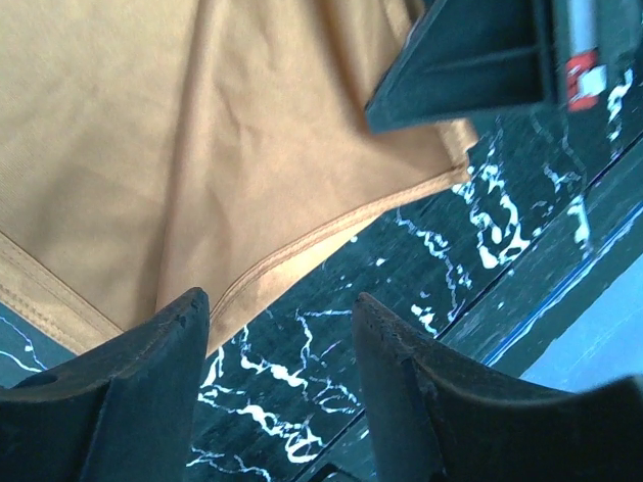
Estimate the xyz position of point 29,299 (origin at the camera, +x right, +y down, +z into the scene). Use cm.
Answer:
(-13.7, 2.8, 19.6)

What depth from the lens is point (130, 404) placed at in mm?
72

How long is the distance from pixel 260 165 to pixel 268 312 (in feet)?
0.30

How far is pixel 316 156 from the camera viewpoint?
0.776ft

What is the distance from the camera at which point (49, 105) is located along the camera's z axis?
172 millimetres

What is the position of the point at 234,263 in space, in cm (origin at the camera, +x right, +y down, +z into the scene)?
(-4.8, 1.2, 23.8)

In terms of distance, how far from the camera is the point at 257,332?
0.27 metres

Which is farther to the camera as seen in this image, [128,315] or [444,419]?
[128,315]

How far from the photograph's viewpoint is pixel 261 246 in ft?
0.79

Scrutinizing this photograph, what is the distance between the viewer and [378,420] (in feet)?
0.35

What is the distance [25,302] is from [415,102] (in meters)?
0.20

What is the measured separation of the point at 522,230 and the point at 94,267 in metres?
0.29

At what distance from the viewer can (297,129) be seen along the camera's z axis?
226mm

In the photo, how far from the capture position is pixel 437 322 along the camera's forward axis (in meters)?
0.34

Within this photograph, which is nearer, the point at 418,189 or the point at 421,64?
the point at 421,64

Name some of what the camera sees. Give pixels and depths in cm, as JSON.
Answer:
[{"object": "napkin", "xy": [116, 129], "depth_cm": 18.8}]

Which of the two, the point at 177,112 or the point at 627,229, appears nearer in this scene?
the point at 177,112

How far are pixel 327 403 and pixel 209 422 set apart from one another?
88 millimetres
